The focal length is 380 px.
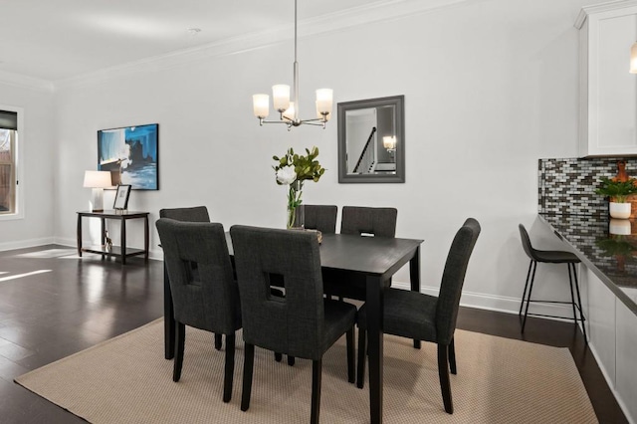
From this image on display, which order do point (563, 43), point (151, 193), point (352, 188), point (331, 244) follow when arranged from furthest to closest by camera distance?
point (151, 193) > point (352, 188) > point (563, 43) > point (331, 244)

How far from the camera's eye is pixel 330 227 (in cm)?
317

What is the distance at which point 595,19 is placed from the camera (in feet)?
9.07

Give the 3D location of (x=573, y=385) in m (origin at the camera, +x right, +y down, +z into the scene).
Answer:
(1.43, 0.97, 2.16)

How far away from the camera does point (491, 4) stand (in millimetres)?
3346

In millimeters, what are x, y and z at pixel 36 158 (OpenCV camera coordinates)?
(-4833, -912, 6594)

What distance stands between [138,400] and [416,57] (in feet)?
11.5

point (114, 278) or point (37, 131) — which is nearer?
point (114, 278)

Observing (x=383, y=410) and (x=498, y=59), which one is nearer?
(x=383, y=410)

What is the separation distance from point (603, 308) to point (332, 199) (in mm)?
2528

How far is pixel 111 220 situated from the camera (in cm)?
610

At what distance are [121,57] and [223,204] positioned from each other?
8.61 ft

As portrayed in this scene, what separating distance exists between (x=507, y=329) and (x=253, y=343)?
213 cm

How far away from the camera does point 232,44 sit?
475cm

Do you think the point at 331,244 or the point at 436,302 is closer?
the point at 436,302

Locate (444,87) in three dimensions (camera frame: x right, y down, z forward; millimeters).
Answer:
(1162, -1153, 3553)

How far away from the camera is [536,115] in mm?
3219

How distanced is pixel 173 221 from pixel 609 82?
3.09 metres

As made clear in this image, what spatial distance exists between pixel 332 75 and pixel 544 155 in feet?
7.15

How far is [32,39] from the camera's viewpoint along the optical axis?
471 centimetres

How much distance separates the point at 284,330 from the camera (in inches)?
69.7

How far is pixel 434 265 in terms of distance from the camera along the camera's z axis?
373 centimetres

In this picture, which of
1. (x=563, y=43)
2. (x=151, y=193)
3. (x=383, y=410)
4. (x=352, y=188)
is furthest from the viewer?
(x=151, y=193)
